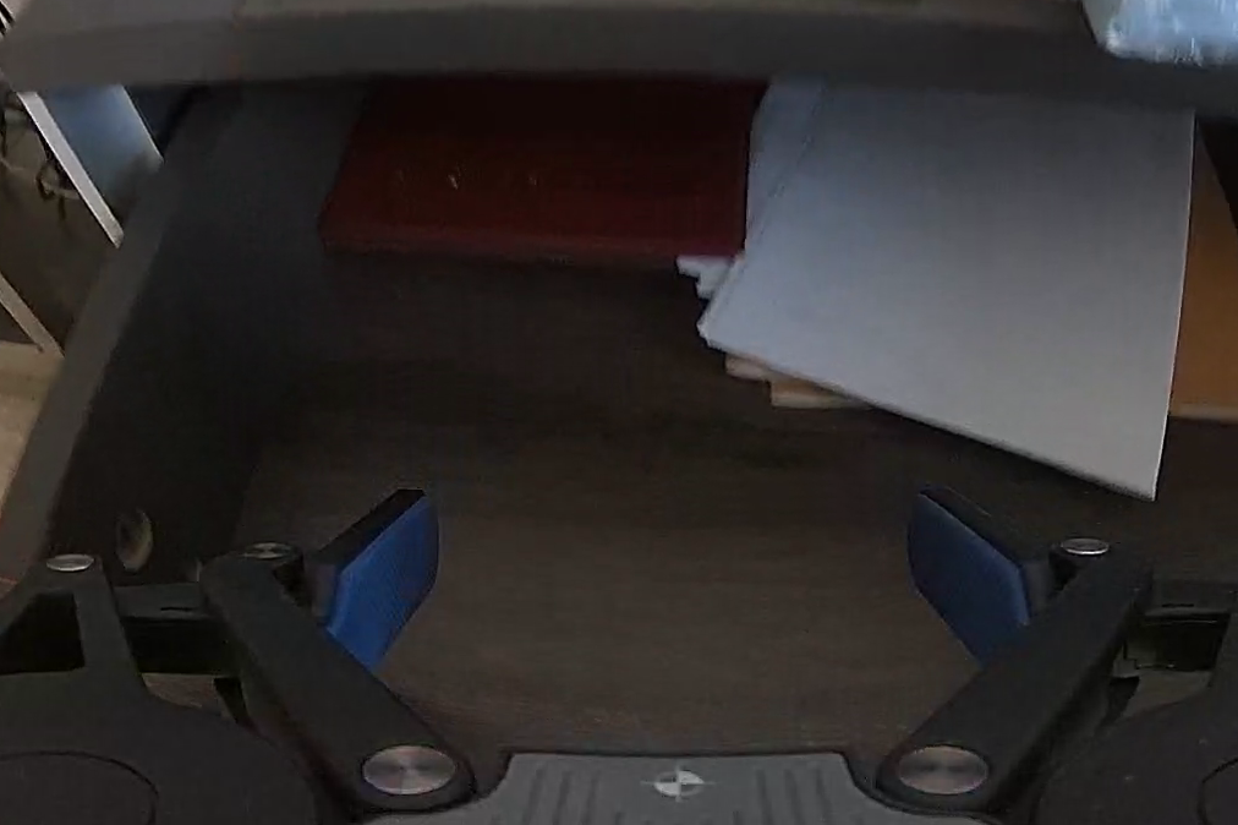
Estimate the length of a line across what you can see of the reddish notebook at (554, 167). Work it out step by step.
Physical span ~ 14.0 cm
Opposite edges: (344, 160), (745, 175)
Span in the image = sqrt((745 - 344)**2 + (175 - 160)**2) = 401 px
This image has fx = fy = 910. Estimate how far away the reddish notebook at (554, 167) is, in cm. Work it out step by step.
Depth = focal length * physical span / span in the image = 910 * 14.0 / 401 = 31.8 cm
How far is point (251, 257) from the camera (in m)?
0.249
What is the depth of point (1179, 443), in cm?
25.7
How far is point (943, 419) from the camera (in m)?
0.257
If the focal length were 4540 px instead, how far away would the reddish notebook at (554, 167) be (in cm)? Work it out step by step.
Depth = focal length * physical span / span in the image = 4540 * 14.0 / 401 = 158.5 cm
